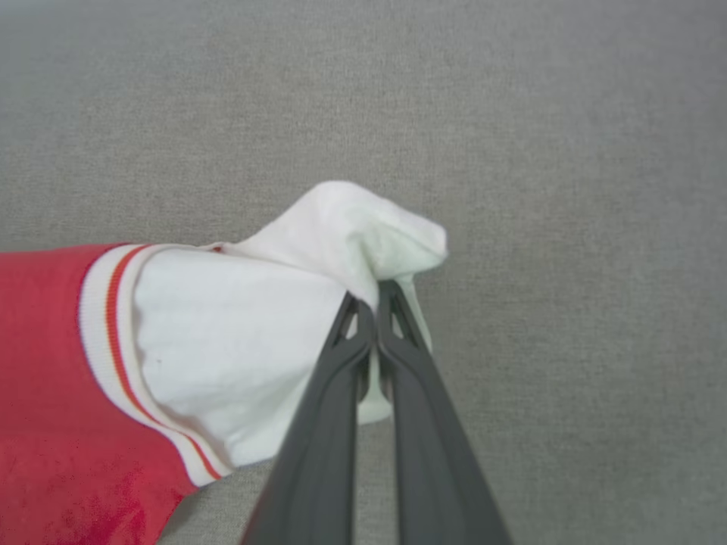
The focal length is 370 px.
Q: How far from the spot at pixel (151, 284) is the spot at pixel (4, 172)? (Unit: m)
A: Best guess: 0.200 metres.
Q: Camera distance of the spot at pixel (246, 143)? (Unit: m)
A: I'd estimate 0.218 metres.
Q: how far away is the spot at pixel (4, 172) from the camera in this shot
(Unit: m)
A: 0.234 metres.
